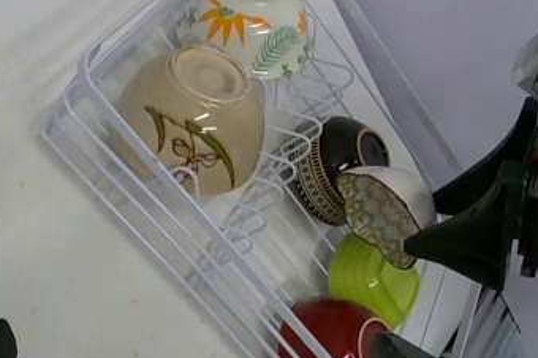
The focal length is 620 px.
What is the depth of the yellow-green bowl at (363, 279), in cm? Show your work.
Actual size: about 9.2 cm
Edge pixels: (333, 259), (413, 304)
Size in the image = sqrt((413 - 333)^2 + (304 - 259)^2) = 92 px
Distance from the camera = focal length * actual size / size in the image = 620 * 9.2 / 92 = 62.0 cm
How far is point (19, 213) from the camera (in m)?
0.44
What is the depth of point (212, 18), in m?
0.50
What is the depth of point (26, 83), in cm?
46.1
